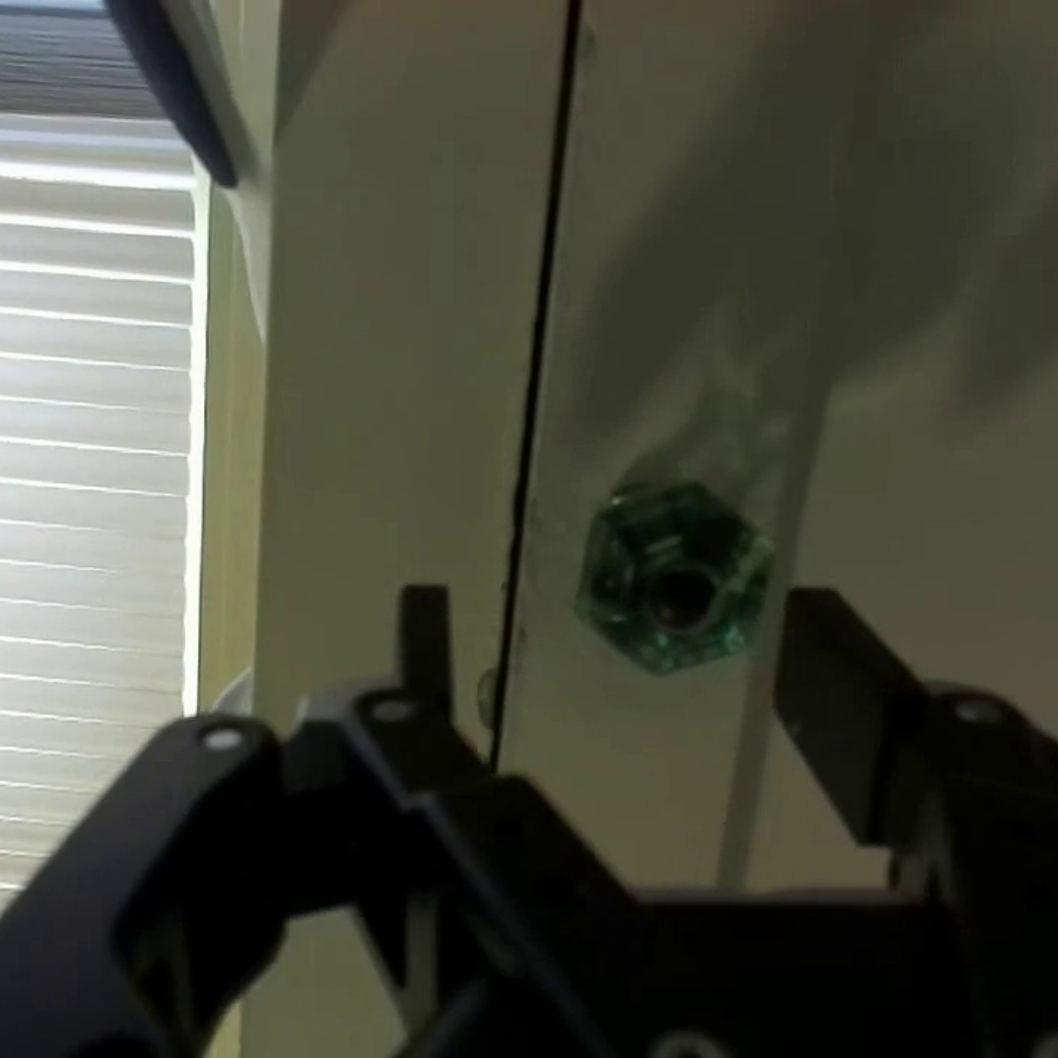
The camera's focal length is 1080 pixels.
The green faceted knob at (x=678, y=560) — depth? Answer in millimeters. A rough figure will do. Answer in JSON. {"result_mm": 175}
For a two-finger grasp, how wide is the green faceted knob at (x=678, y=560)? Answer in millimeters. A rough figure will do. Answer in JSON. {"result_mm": 30}
